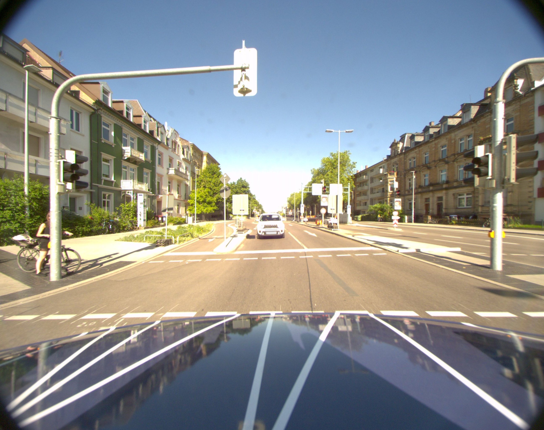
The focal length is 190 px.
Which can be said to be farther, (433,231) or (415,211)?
(415,211)

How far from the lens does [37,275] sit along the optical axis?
16.8 feet

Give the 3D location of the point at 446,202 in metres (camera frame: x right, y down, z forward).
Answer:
(26.74, -2.21, 29.37)

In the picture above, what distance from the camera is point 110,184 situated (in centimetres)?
2018

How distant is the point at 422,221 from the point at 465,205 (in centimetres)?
698

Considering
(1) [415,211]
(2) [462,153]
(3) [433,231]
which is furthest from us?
(1) [415,211]

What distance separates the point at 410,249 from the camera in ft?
26.0

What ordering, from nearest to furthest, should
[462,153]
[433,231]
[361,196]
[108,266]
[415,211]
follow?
[108,266]
[433,231]
[462,153]
[415,211]
[361,196]

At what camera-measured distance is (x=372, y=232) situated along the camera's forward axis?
691 inches

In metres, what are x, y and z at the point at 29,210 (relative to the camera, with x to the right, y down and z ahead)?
(-12.06, -0.32, 9.46)

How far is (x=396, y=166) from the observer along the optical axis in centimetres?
4118

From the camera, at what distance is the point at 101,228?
1368cm

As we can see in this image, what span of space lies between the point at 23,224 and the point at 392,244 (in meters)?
17.8

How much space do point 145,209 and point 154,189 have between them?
33.5 ft

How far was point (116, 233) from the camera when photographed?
14.8 meters

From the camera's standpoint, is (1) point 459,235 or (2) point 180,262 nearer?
(2) point 180,262

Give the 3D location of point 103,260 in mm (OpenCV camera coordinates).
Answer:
(-6481, 1654, 7286)

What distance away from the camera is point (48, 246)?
524 centimetres

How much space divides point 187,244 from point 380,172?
1847 inches

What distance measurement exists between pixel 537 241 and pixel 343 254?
15129 mm

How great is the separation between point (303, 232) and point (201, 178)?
30.5 m

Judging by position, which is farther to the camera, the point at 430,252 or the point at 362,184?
the point at 362,184

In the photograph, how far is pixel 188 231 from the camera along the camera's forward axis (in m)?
15.2
